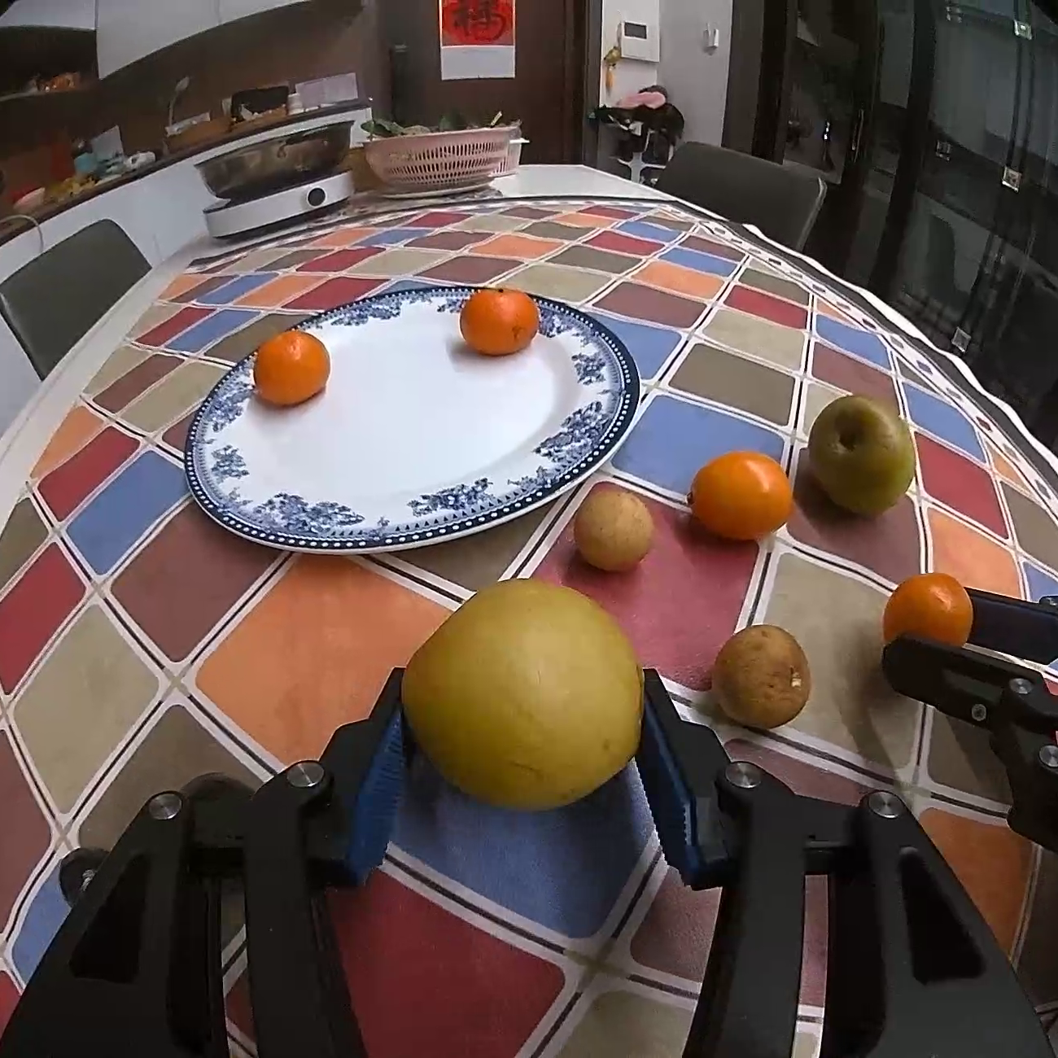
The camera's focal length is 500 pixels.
Operator: Tell me how wide the large yellow pear at pixel (522, 699) is.
[1] 0.254 meters [2] 0.082 meters [3] 0.046 meters [4] 0.144 meters
Robot: 3
Operator: i need the depth for the pink basket at pixel (431, 159)
[1] 0.357 meters [2] 0.530 meters
Robot: 2
Operator: From the blue-and-white plate at pixel (427, 439), how far is the large yellow pear at pixel (522, 699)?
[1] 0.147 meters [2] 0.501 meters [3] 0.272 meters
Robot: 1
Operator: Which has the larger depth value, the large yellow pear at pixel (522, 699) or the blue-and-white plate at pixel (427, 439)?
[1] the blue-and-white plate [2] the large yellow pear
Robot: 1
